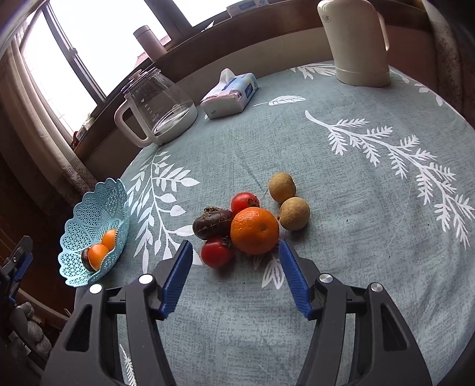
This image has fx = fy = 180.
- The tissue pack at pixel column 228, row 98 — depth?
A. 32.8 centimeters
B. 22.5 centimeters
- A
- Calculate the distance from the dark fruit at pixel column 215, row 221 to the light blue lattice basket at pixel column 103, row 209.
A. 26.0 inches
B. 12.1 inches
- B
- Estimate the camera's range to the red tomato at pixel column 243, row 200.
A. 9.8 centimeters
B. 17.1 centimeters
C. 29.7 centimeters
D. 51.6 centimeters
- B
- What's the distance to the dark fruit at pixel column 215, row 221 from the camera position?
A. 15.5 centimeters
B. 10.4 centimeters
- A
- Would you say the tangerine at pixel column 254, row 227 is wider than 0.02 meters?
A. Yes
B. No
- A
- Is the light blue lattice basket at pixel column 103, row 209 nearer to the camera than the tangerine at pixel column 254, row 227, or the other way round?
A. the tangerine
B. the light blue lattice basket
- A
